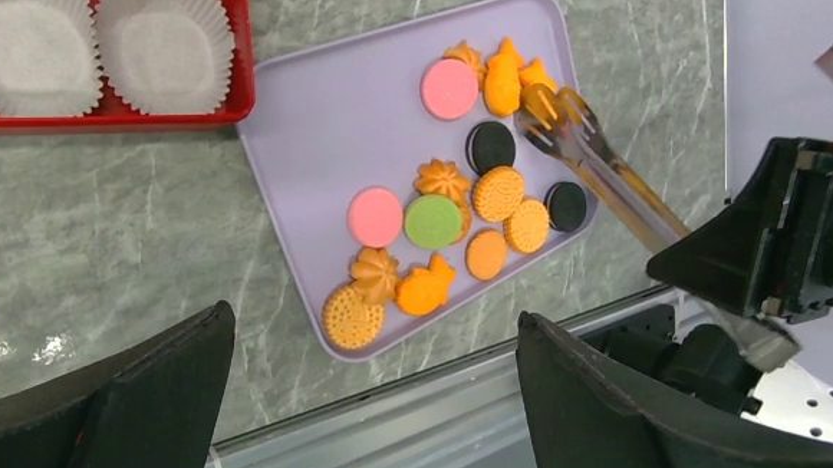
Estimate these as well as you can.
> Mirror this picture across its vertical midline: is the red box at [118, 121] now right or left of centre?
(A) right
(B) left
A
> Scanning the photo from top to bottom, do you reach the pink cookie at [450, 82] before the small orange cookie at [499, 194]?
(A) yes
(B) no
A
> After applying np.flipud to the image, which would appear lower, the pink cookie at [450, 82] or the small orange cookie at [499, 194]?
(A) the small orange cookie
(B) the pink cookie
B
